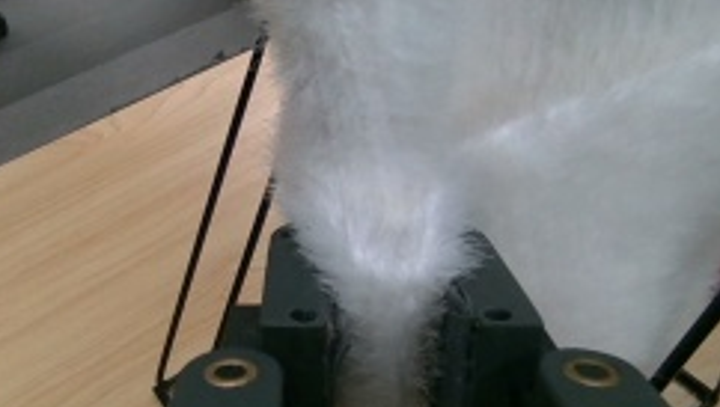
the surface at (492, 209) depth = 11 cm.
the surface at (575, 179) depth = 12 cm.
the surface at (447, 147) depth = 10 cm.
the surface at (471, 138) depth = 10 cm.
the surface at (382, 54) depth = 8 cm.
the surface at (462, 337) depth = 8 cm.
